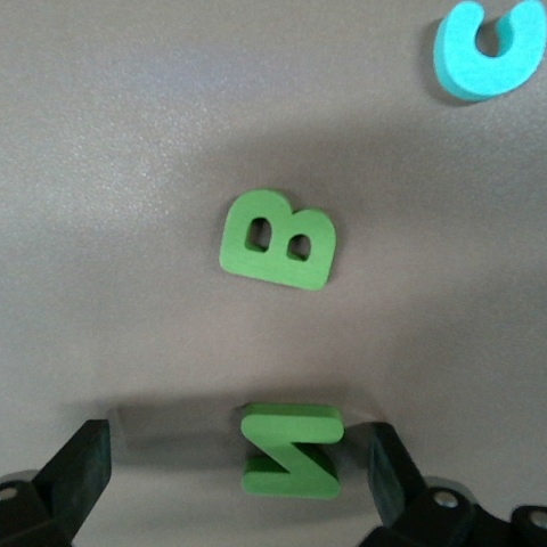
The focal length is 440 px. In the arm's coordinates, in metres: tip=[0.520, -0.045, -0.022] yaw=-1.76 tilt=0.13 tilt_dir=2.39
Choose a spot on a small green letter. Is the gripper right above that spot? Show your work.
Small green letter: at (272, 264)
Going straight down, the gripper lands at: (240, 445)
Offset right in the image ≈ 0.015 m
Offset up in the image ≈ 0.072 m
Image right, in the arm's axes = (cos(yaw), sin(yaw)) = (cos(-1.76), sin(-1.76)) = (-0.188, -0.982)
Image up, in the arm's axes = (-sin(yaw), cos(yaw)) = (0.982, -0.188)
Move = offset right × image right + offset up × image up = 0.015 × (-0.188, -0.982) + 0.072 × (0.982, -0.188) = (0.068, -0.028) m
Target = tip + move = (0.520, -0.045) + (0.068, -0.028) = (0.588, -0.073) m
Distance to move = √(0.068² + (-0.028)²) = 0.074 m
Lined up (within 0.02 m)? 0.074 ≥ 0.02, so no
